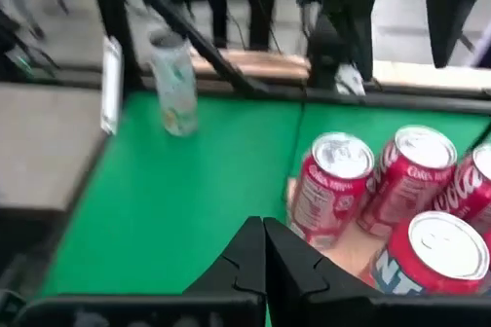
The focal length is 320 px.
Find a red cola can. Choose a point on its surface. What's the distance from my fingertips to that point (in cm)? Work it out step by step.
Where the fingertips would meet: pixel (263, 231), depth ≈ 10.9 cm
Red cola can: pixel (414, 171), depth ≈ 27.9 cm
Ahead = object depth - fingertip depth = 27.9 - 10.9 = 17.0 cm
Right of the fingertips ≈ 15.1 cm
Down from the fingertips ≈ -2.4 cm
Straight-line distance = √(ahead² + right² + down²) = √(17.0² + 15.1² + (-2.4)²) = 22.9 cm
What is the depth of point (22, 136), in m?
1.702
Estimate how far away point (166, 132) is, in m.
0.538
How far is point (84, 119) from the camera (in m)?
1.816
